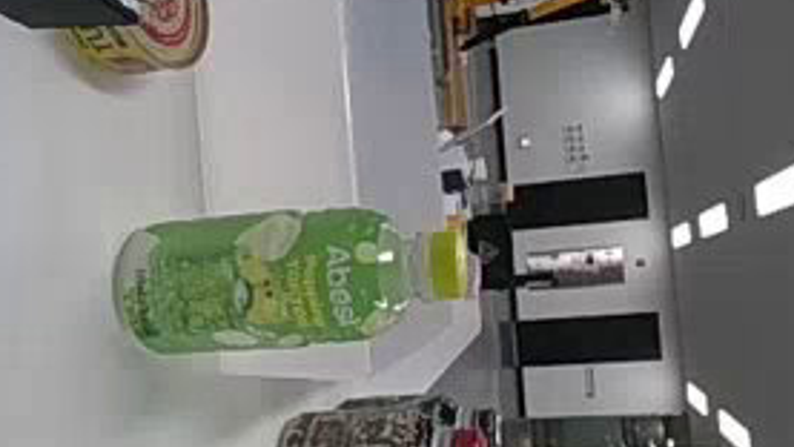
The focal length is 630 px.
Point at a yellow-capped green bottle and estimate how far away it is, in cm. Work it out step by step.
Position in the image: (256, 282)
Edges: (115, 290), (467, 269)
Size in the image = √((467 − 115)² + (290 − 269)²) = 353 px
True size ≈ 15.8 cm
Distance from the camera = focal length × true size ÷ size in the image = 630 × 15.8 ÷ 353 = 28.2 cm
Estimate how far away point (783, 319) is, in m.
5.059
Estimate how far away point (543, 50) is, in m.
9.891
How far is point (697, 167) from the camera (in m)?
7.550
